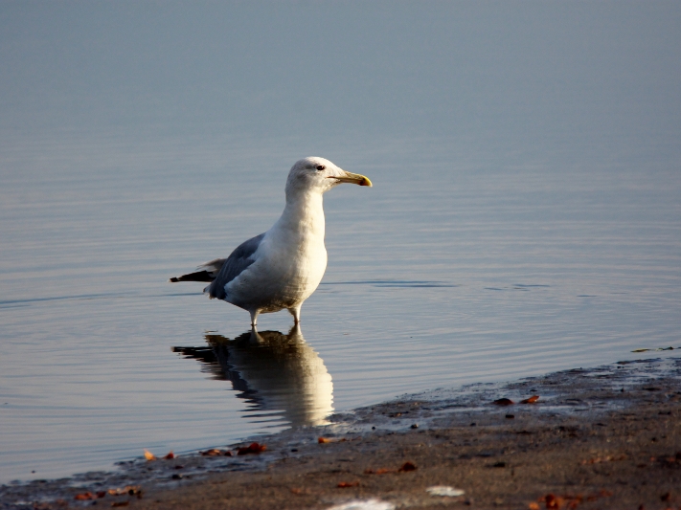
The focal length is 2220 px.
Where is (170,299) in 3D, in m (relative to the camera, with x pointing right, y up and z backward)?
(-2.25, -0.60, -29.46)

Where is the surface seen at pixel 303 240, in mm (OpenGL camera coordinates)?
(-404, 155, -24045)

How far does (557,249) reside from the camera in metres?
33.4

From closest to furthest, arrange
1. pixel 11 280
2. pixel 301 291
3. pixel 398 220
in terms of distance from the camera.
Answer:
pixel 301 291
pixel 11 280
pixel 398 220

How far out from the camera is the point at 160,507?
1308 cm

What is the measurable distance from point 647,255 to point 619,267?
1430mm

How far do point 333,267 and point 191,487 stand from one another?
18.3 metres

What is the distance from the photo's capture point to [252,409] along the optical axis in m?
18.8

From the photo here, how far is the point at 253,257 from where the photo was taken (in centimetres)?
2454

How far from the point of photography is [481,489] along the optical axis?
12942 mm

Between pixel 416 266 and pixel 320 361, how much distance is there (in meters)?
9.82

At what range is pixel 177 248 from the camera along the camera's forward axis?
36.2 m

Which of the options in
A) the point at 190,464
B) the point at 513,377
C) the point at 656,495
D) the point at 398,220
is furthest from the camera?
the point at 398,220

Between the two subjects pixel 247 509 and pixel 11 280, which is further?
pixel 11 280

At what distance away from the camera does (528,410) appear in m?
16.6

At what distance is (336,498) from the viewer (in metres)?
12.9

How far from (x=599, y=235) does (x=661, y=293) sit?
27.3 ft

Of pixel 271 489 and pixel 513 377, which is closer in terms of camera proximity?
pixel 271 489

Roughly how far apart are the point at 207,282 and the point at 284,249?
16.1 ft

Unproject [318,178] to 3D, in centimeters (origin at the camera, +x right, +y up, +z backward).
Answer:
(-24, 84, -2445)

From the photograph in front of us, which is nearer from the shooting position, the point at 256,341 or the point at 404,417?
the point at 404,417

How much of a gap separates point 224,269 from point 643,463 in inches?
533

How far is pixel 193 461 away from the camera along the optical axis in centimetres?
1526
